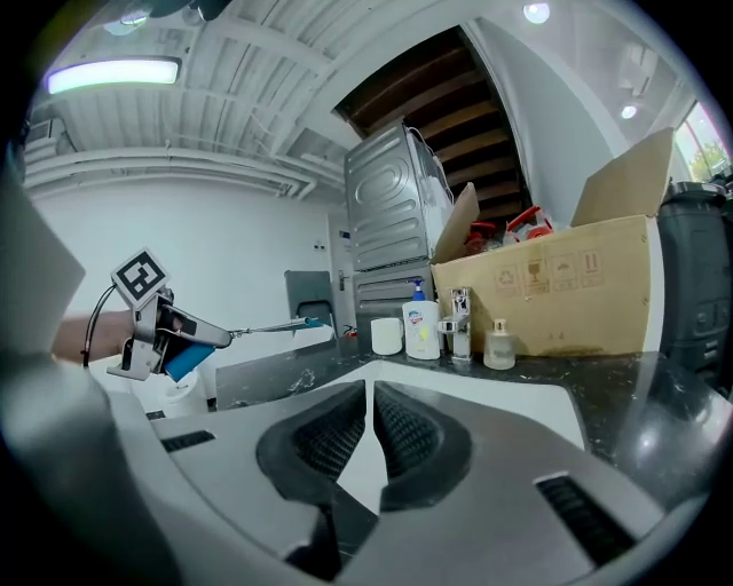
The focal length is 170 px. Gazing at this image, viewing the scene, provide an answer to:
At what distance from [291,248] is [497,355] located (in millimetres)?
2528

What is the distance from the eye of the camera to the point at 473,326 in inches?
15.67

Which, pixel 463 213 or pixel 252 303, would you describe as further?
pixel 252 303

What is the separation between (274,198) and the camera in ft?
6.906

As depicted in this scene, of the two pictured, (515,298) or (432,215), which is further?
(432,215)

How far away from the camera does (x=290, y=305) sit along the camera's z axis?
6.667ft

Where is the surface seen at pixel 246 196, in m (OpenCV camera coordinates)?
(-1.607, -1.292, 1.830)

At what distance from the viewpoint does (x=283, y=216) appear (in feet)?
7.234

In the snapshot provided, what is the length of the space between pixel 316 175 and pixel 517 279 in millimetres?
2653

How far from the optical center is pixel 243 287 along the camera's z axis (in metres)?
1.805

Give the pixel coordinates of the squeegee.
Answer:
(270, 327)

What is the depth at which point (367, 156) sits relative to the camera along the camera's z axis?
35.81 inches

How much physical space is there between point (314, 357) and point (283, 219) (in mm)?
2363

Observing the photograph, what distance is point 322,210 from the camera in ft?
8.833

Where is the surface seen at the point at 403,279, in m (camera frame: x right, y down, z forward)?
(0.172, -0.069, 0.833)

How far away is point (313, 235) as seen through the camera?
2.551 metres

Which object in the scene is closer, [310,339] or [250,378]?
[250,378]

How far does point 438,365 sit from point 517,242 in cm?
39.6
